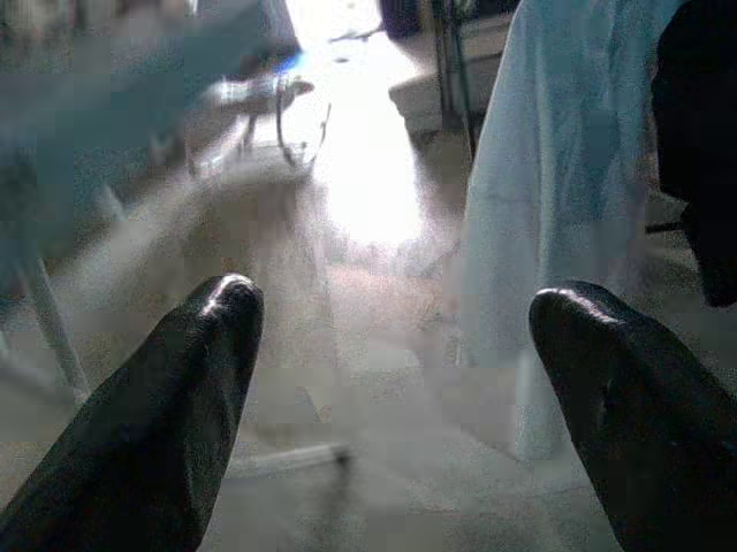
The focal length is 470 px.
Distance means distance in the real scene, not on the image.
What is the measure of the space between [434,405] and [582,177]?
0.53m

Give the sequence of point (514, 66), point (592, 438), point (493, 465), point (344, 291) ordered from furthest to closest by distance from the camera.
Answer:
point (344, 291) → point (493, 465) → point (514, 66) → point (592, 438)

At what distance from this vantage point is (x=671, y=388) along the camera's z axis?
6.2 cm

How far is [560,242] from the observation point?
0.47m

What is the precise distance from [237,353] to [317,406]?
0.87 meters

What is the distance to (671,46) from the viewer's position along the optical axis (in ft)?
1.50

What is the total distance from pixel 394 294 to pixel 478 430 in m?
0.39

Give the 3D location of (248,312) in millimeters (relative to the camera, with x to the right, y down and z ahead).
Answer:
(-24, 7, 89)

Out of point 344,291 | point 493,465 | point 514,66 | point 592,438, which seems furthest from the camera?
point 344,291

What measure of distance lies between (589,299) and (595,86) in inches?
17.26

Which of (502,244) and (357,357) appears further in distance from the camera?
(357,357)

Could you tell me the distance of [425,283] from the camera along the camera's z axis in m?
1.11

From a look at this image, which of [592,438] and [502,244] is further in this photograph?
[502,244]

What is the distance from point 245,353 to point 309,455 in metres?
0.82

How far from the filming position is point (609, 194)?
506 millimetres

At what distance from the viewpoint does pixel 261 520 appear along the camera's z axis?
78.5cm

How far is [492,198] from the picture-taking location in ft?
1.39

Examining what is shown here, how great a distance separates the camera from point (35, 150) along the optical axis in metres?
0.25

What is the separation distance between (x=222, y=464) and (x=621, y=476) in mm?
64

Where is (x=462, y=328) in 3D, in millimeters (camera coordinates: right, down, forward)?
(99, 58, 515)

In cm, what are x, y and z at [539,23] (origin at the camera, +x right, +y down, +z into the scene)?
(13.1, -19.9, 36.4)

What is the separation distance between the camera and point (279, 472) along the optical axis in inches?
32.67

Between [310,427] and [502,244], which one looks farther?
[310,427]
